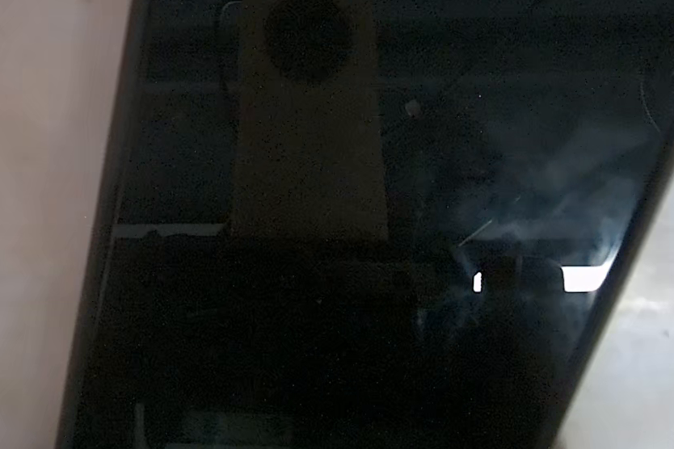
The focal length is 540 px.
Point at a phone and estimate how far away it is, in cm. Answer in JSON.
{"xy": [273, 404], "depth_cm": 8.5}
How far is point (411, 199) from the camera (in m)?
0.078
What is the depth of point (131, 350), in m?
0.084
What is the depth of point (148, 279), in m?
0.081
